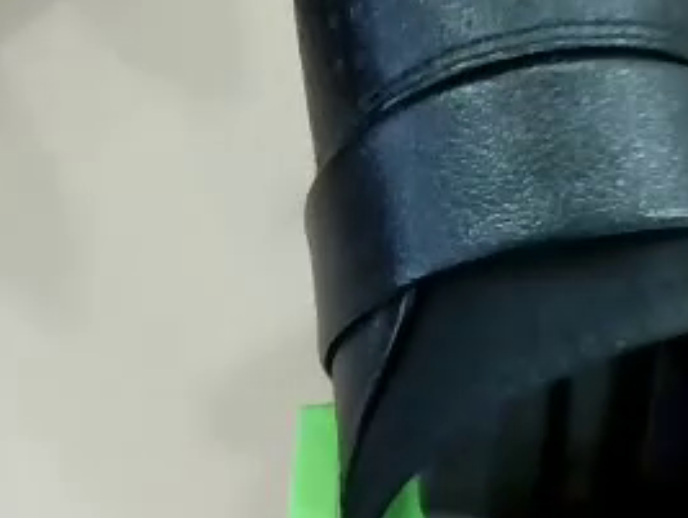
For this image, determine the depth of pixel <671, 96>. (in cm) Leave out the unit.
10.8
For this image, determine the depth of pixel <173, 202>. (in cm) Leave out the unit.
42.0
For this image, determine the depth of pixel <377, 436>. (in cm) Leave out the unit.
11.5
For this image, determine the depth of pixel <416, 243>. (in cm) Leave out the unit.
11.0
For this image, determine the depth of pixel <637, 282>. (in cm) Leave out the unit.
10.3
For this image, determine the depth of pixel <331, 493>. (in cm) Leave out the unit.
13.2
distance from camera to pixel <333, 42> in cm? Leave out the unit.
12.2
